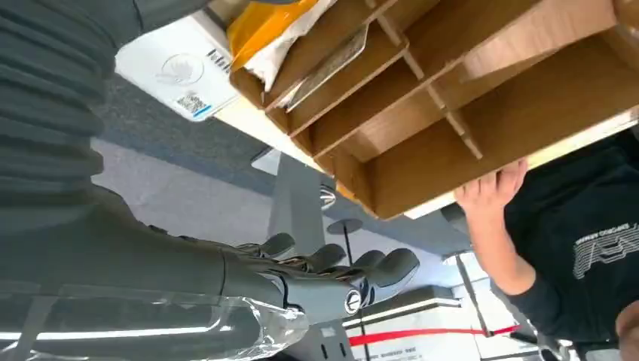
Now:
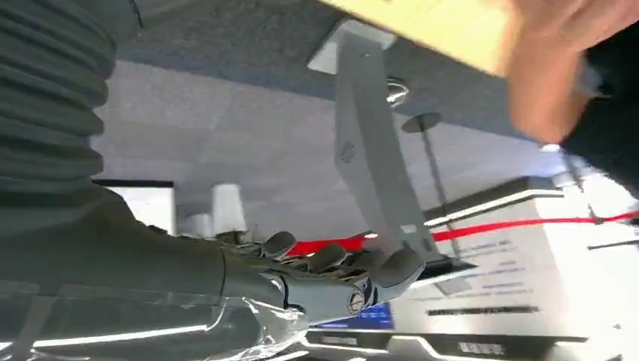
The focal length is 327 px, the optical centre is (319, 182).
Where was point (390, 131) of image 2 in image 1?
[319, 234]
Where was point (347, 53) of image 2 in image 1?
[288, 161]
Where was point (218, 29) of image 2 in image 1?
[174, 120]
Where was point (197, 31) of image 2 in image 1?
[154, 118]
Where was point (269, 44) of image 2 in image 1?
[219, 140]
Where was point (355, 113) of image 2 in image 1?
[289, 215]
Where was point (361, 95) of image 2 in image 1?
[296, 199]
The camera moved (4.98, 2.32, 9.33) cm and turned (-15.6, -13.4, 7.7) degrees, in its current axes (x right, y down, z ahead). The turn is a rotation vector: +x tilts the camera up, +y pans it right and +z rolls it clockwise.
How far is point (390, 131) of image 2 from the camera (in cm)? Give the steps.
Same point in image 1: (319, 234)
Lens distortion: small
Without the rotation = (319, 234) rotated by (15.6, 13.4, -7.7) degrees = (398, 139)
Shift in x = 398 - 390 = 8 px, too small to triangulate
Depth ≈ 126.9 cm
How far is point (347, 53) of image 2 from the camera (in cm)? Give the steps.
Same point in image 1: (288, 161)
Lens distortion: small
Without the rotation = (288, 161) rotated by (15.6, 13.4, -7.7) degrees = (357, 67)
Shift in y = 67 - 53 = 14 px
Pixels from centre = 67 - 182 = -115 px
Depth = (focal length · move down - pixels from centre · move ahead) / shift = (327 · 2.32 - (-115) · 9.33) / 14 = (758.64 - (-1072.95)) / 14 = 1831.59 / 14 = 130.8 cm
